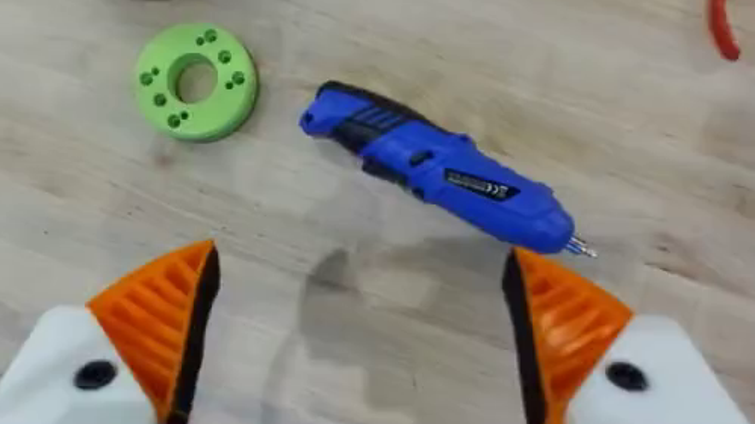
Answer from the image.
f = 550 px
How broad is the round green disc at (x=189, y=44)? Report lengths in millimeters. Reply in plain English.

A gripper closing on the round green disc at (x=189, y=44) needs an opening of about 91 mm.

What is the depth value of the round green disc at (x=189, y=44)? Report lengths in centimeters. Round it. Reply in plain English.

The camera sees the round green disc at (x=189, y=44) at a depth of 41 cm.

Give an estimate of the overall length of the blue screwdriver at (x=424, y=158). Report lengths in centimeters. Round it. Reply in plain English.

Physically, the blue screwdriver at (x=424, y=158) is about 20 cm in length.

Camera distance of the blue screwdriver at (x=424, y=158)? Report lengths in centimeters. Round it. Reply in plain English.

The camera sees the blue screwdriver at (x=424, y=158) at a depth of 38 cm.

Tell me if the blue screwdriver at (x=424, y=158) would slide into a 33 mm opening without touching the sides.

No

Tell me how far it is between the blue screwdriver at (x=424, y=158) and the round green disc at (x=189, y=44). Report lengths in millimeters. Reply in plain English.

The real-world distance between the blue screwdriver at (x=424, y=158) and the round green disc at (x=189, y=44) is approximately 193 mm.

